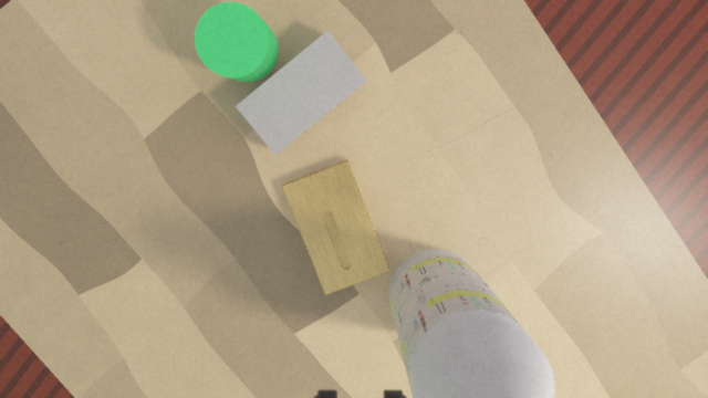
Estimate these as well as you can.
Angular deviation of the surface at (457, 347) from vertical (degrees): 26
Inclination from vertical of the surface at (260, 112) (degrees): 90
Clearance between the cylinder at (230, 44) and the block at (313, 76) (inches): 0.2
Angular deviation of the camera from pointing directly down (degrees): 9
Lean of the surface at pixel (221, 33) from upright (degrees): 90
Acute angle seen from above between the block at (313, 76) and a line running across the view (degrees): 38
